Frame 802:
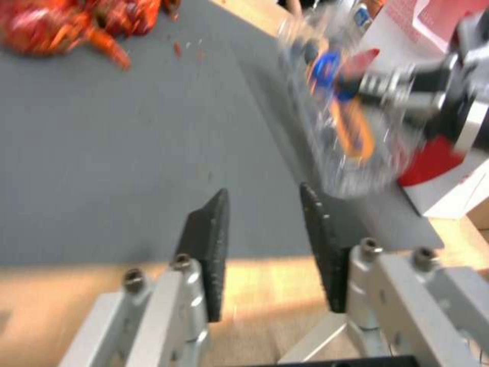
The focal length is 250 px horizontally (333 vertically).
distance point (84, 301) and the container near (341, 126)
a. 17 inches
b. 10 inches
b
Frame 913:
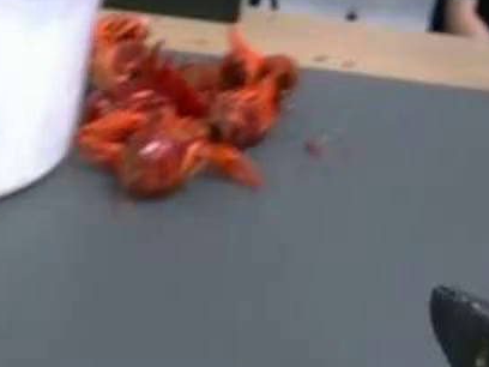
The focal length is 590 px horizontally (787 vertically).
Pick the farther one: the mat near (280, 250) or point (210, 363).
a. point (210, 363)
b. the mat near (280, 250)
b
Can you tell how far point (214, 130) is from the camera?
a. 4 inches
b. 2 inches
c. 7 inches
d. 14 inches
d
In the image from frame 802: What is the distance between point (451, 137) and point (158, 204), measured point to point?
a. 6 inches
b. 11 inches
b
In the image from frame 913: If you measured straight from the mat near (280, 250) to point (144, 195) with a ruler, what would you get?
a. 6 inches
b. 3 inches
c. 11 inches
b
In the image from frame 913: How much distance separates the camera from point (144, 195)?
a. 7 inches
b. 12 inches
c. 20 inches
b
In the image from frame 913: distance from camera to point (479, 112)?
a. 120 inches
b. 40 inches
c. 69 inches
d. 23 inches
d
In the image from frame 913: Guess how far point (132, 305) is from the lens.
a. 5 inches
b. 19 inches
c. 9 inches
c
